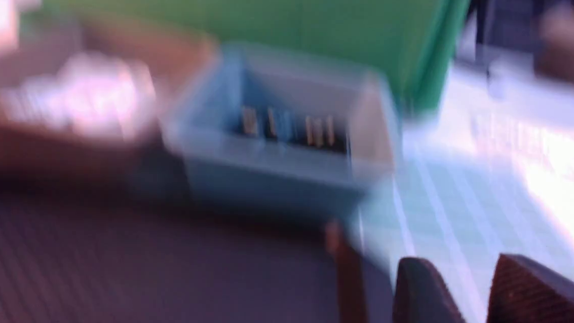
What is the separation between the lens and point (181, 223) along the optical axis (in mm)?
371

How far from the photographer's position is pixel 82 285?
30.3 cm

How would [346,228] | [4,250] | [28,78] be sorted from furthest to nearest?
[28,78] > [346,228] > [4,250]

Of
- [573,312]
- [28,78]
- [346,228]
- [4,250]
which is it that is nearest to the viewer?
[573,312]

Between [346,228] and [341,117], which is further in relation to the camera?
[341,117]

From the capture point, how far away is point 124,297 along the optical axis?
0.986ft

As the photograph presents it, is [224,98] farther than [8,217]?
Yes

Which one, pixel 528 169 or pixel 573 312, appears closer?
pixel 573 312

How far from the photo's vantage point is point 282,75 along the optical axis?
20.26 inches

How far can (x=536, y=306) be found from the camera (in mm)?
91

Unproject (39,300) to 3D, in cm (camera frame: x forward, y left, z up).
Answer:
(28.7, 15.3, -8.6)

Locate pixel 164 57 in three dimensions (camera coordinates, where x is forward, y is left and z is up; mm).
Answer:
(531, 139, 118)

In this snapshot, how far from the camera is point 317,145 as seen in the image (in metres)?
0.503

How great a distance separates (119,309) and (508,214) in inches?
15.21

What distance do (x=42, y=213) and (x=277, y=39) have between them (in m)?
0.381

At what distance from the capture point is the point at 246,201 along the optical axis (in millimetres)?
396

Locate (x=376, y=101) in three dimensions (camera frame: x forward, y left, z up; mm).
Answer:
(487, -95, 63)

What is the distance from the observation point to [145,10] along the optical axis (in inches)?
24.78

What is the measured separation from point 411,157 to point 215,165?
0.889 ft

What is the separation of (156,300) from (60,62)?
1.154ft

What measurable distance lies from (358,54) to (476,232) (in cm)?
29.4

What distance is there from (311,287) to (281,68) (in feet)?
0.878

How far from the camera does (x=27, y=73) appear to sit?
0.489m
